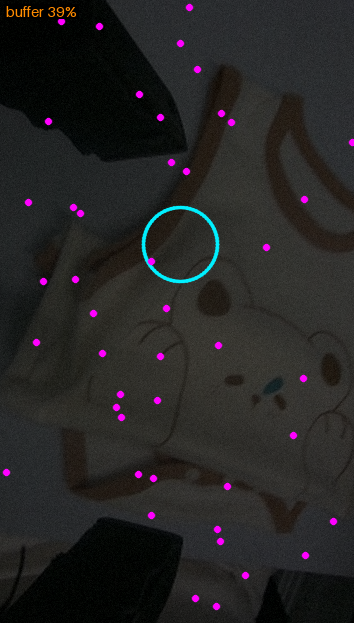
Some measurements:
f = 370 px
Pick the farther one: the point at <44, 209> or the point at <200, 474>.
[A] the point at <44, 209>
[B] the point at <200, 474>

[B] the point at <200, 474>

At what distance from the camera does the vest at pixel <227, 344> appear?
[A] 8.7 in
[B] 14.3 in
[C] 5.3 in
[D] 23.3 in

[A] 8.7 in

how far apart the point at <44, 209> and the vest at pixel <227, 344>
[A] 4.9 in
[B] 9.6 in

[A] 4.9 in

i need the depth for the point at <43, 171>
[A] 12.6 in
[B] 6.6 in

[B] 6.6 in

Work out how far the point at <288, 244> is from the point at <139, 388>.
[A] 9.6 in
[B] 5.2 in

[B] 5.2 in

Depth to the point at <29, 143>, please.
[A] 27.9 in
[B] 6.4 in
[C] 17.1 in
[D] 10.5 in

[B] 6.4 in

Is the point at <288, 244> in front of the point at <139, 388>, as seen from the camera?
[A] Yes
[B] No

[B] No

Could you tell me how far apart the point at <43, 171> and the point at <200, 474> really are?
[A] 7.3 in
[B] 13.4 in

[A] 7.3 in

